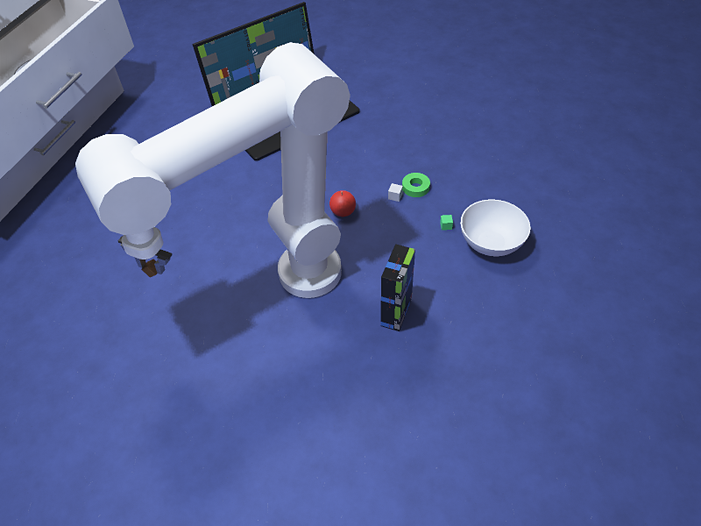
- What distance separates the surface at [51, 308] from the camera? Tell me briefly.
- 4.4 feet.
- What distance separates the bowl @ [494, 227] from the camera? Tell me briefly.
- 4.7 feet.
- What distance separates the cube @ [395, 192] from the camera? Tell me briefly.
- 4.8 feet.
- What distance separates the surface at [141, 21] from the camera? Tell me briefly.
- 6.8 feet.
